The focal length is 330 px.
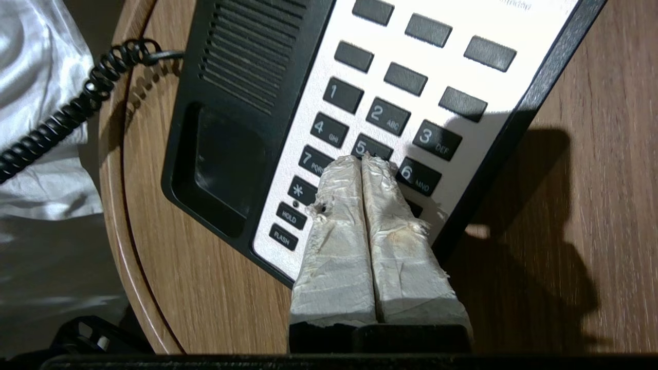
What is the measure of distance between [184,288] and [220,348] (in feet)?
0.161

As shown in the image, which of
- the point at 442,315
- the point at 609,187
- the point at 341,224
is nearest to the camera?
the point at 442,315

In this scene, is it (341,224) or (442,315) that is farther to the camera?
(341,224)

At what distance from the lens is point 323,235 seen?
0.279 ft

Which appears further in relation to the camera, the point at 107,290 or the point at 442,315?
the point at 107,290

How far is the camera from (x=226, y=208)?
0.597 feet

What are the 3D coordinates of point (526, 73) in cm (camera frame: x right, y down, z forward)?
(5.8, -3.2, 9.8)

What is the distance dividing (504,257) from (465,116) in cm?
8.0

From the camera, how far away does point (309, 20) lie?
0.127 metres

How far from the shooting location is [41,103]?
1.083 feet

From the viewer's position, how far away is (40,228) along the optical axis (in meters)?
0.434

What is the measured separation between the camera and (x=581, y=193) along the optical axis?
13.5 cm

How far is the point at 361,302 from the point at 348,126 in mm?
75

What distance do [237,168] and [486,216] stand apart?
12.3cm

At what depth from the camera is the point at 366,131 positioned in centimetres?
12.5

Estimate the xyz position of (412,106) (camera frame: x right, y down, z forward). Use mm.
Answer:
(28, -27, 115)

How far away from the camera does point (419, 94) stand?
11.3 centimetres
